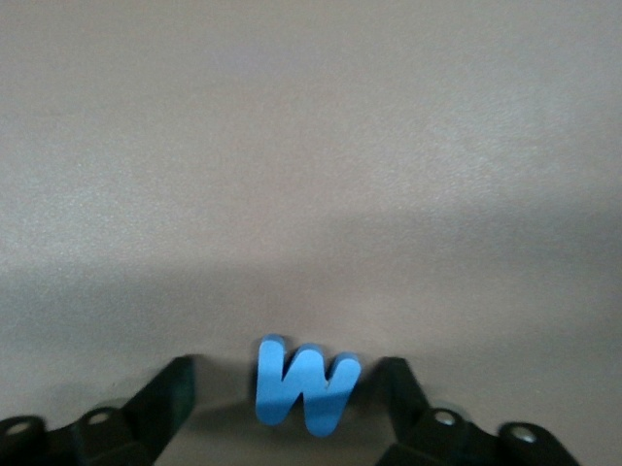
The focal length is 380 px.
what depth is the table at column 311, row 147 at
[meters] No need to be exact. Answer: I'd say 0.15 meters.
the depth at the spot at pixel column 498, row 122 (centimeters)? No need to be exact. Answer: I'd say 15 centimeters.
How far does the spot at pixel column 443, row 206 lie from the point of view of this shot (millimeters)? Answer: Maybe 147 millimeters.
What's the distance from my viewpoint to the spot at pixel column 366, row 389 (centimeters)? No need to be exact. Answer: I'd say 15 centimeters.
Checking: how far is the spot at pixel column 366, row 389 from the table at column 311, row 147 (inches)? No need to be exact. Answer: It's about 4 inches.
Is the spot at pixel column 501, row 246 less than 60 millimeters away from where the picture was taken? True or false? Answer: false
